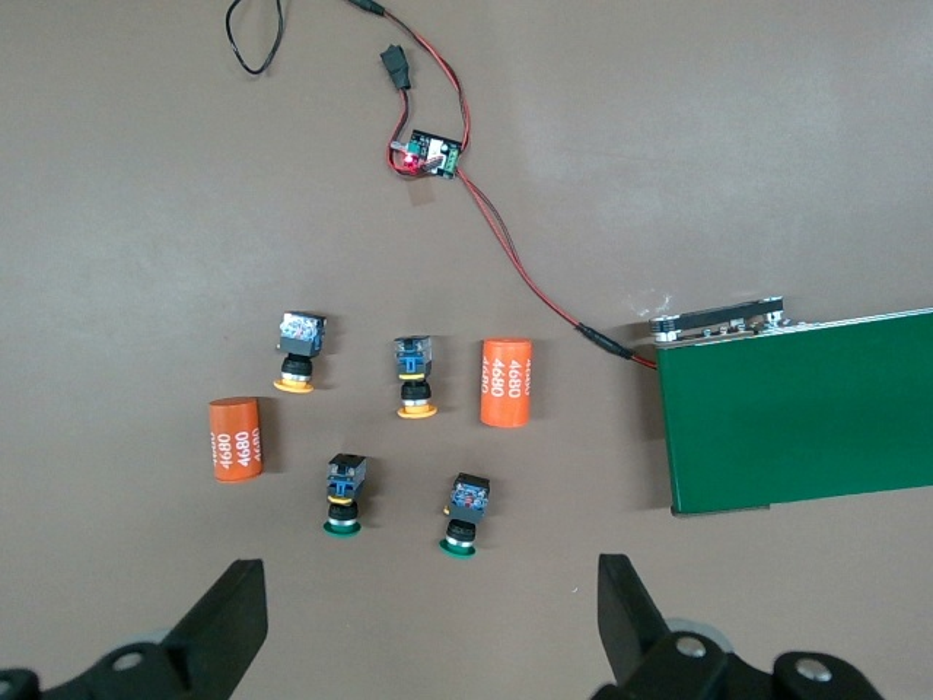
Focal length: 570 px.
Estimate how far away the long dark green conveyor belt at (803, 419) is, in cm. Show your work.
Physical size ≈ 15.5 cm
Endpoints: (791, 322), (813, 500)
Size in pixels = √((813 − 791)² + (500 − 322)²) = 179 px
Distance = focal length × physical size / size in pixels = 570 × 15.5 / 179 = 49.4 cm
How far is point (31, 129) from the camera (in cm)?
56.8
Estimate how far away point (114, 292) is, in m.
0.586
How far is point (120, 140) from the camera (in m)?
0.563
